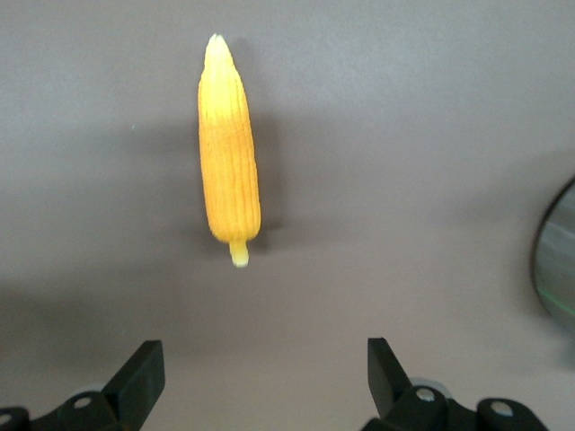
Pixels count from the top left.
In which direction and by how much should the end effector translate sideways to align with the corn located at (226, 141)? -> 4.1 cm left.
From the hand camera, give the corn located at (226, 141)'s vertical offset from the gripper centerline. -> 10.8 cm up.
